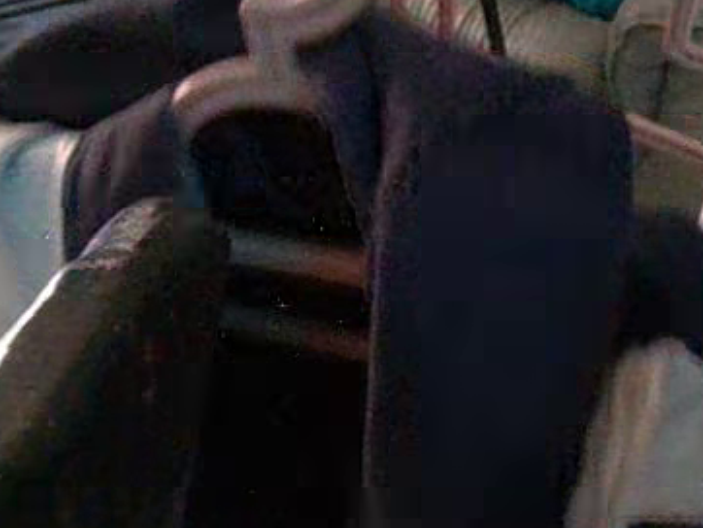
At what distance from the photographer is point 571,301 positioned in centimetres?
11.0

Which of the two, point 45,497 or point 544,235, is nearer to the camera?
point 45,497

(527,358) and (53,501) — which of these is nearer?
(53,501)

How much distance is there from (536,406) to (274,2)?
0.242ft

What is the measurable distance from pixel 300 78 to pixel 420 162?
3.6 cm

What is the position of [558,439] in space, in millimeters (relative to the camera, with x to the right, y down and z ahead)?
(31, 26, 119)

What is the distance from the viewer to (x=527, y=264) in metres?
0.11

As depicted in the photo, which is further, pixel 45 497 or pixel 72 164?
pixel 72 164

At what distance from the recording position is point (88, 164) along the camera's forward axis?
0.17 meters

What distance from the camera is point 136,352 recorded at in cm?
7.4

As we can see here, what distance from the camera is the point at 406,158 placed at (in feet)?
0.34

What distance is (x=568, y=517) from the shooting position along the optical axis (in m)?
0.13

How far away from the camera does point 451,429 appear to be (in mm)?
112

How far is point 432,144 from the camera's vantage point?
103 mm

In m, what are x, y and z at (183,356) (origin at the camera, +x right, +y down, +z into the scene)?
(-0.018, 0.010, 0.087)

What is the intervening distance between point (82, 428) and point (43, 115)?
0.14 m

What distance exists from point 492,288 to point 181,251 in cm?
4.2

